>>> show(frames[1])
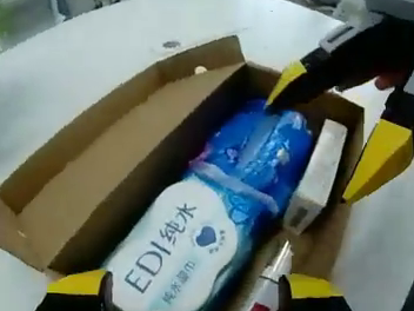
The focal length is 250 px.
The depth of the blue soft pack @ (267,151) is 9.0 in.
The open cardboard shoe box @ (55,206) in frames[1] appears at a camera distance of 7.6 in.
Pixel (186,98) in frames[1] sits 10.7 in from the camera.
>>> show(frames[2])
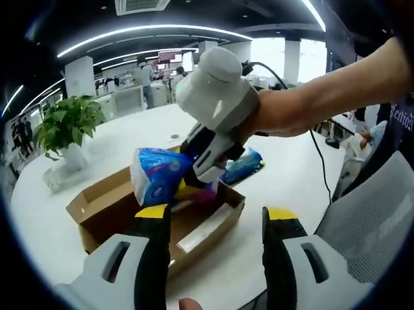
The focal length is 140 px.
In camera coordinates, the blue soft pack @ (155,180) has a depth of 6.2 in.
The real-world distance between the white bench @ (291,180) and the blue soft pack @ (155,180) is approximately 14.6 in.
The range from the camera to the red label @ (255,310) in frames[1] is 6.5 in.
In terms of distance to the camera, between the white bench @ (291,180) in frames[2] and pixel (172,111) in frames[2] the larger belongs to pixel (172,111) in frames[2].
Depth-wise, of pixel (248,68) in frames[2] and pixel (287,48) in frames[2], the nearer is pixel (248,68) in frames[2].
